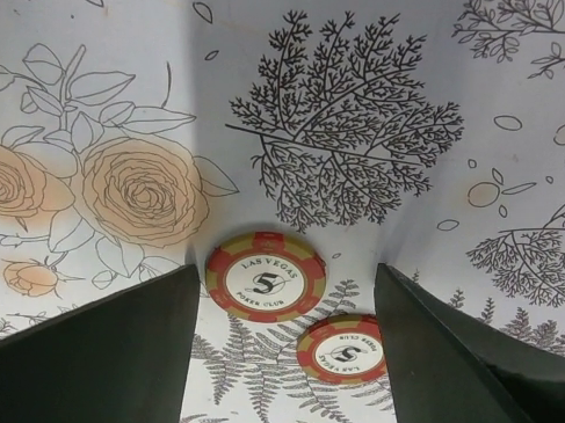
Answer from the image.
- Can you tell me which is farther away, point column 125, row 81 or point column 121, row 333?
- point column 125, row 81
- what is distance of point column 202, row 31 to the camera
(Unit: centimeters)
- 10.6 cm
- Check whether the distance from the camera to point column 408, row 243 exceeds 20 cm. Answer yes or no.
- no
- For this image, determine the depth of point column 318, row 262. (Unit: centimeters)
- 14.5 cm
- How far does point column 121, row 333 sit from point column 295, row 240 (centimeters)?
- 6.4 cm
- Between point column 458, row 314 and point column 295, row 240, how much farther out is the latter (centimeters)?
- 4.3 cm
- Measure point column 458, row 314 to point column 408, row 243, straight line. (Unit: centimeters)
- 4.5 cm
